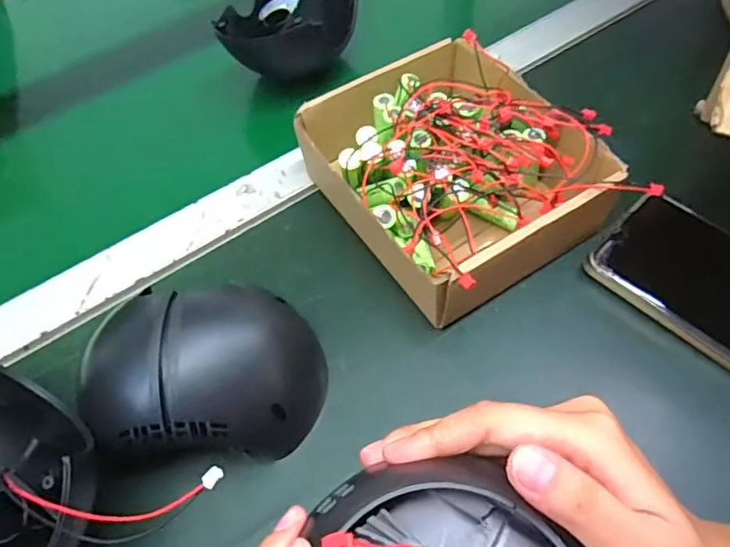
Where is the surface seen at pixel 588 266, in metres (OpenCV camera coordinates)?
(0.135, -0.004, 0.338)

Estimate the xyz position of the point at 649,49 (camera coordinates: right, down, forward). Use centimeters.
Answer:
(23.4, -18.4, 46.1)

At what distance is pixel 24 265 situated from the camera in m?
0.87

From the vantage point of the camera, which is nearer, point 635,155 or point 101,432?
point 101,432

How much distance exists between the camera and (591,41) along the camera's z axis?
48.9 centimetres

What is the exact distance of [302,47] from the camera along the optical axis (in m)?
0.44

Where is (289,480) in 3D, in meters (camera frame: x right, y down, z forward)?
(-0.040, 0.110, 0.296)

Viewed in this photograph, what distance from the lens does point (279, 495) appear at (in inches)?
11.56

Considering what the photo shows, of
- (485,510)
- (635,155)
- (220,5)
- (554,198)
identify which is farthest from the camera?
(220,5)

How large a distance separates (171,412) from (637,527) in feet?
0.64

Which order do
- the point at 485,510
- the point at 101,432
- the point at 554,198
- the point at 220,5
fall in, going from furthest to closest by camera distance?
the point at 220,5
the point at 554,198
the point at 101,432
the point at 485,510

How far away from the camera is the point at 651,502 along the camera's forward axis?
187mm

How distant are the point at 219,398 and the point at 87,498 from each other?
0.241 ft

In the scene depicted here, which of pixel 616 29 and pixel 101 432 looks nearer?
pixel 101 432

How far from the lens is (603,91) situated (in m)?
0.45

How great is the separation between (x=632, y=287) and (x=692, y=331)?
0.127 feet

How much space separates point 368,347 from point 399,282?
45 millimetres

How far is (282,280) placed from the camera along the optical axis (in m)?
0.36

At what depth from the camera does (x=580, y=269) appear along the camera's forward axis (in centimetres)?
34.3

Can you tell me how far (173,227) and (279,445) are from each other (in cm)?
18.2

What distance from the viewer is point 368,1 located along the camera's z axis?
940 mm

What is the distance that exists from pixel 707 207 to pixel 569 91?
15.2cm

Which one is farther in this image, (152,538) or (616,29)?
(616,29)
